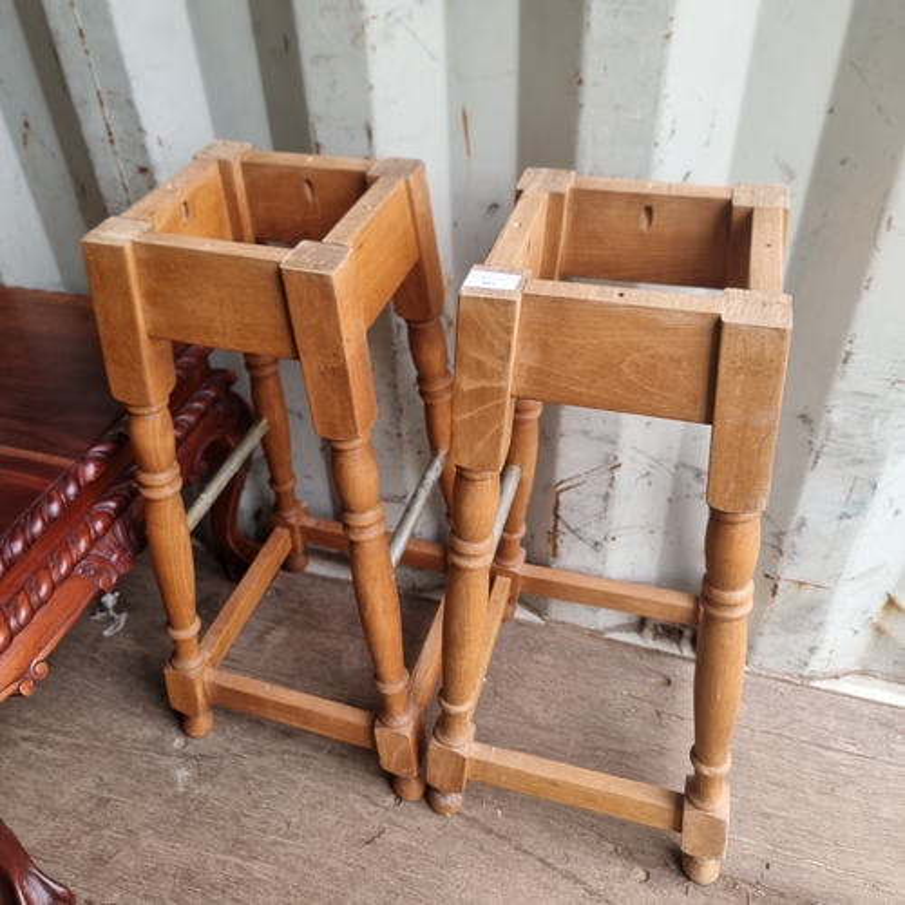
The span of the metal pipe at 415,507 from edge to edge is 0.02 m.
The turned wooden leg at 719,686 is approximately 0.05 m in width.
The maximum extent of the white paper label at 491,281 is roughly 0.05 m.
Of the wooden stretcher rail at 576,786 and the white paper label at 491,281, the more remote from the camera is the wooden stretcher rail.
